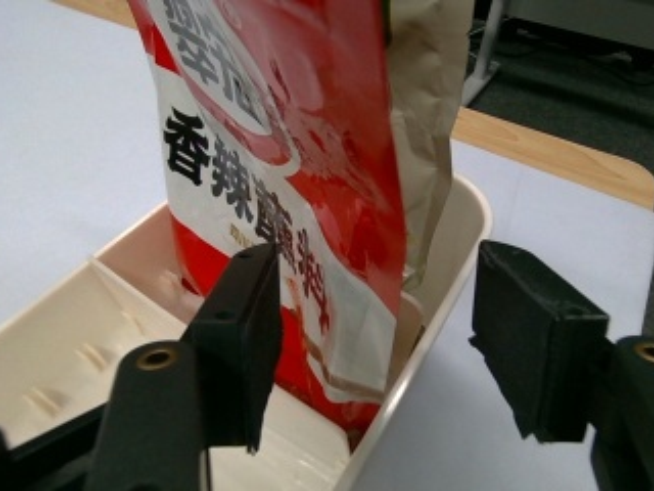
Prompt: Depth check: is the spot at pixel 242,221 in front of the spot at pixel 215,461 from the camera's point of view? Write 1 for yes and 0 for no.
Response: 1

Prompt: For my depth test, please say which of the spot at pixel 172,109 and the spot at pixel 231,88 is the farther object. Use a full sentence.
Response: Comparing the spot at pixel 172,109 with the spot at pixel 231,88, the object at greater depth is the spot at pixel 172,109.

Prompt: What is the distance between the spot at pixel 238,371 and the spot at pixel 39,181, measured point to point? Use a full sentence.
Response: Measured in 3D, the distance from the spot at pixel 238,371 to the spot at pixel 39,181 is 11.7 in.

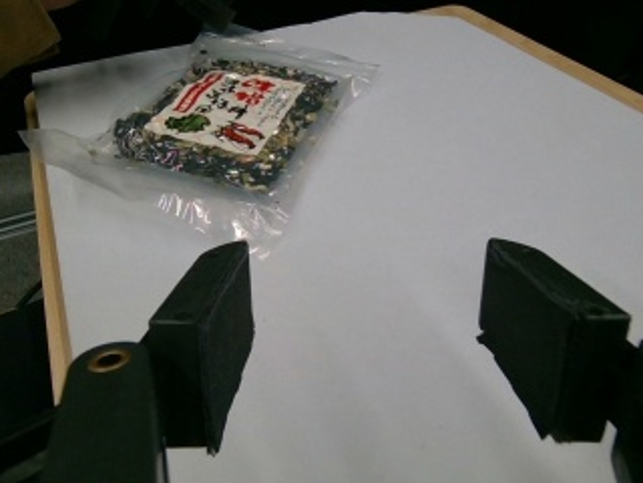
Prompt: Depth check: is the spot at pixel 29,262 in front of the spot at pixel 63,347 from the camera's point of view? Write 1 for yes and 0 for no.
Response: 0

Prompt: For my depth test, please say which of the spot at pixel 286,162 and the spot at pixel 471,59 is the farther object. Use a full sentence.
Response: Comparing the spot at pixel 286,162 with the spot at pixel 471,59, the object at greater depth is the spot at pixel 471,59.

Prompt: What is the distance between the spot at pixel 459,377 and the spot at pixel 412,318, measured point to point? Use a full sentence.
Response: Measured in 3D, the distance from the spot at pixel 459,377 to the spot at pixel 412,318 is 1.6 in.

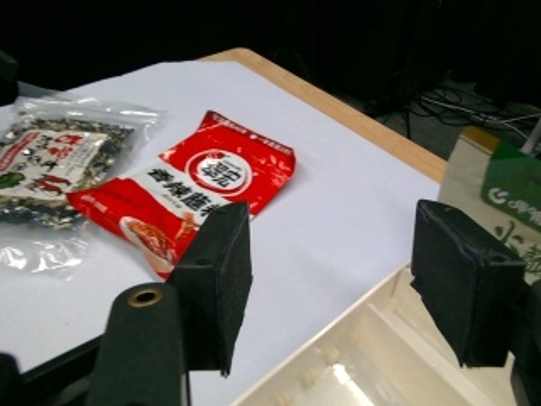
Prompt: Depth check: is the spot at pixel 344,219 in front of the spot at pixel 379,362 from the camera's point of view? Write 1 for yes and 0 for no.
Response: 0

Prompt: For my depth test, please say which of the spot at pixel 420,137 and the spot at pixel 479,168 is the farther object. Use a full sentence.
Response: Comparing the spot at pixel 420,137 with the spot at pixel 479,168, the object at greater depth is the spot at pixel 420,137.

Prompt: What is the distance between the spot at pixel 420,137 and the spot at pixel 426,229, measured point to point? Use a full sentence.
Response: Measured in 3D, the distance from the spot at pixel 420,137 to the spot at pixel 426,229 is 67.1 in.

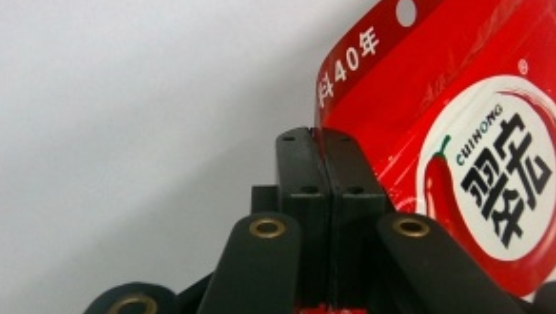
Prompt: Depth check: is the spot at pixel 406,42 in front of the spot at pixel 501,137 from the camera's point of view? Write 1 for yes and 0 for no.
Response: 1

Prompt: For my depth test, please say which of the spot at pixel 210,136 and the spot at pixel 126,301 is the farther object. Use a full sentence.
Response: Comparing the spot at pixel 210,136 with the spot at pixel 126,301, the object at greater depth is the spot at pixel 210,136.

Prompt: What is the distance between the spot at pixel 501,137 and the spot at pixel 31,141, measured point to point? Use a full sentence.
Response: Measured in 3D, the distance from the spot at pixel 501,137 to the spot at pixel 31,141 is 5.9 in.

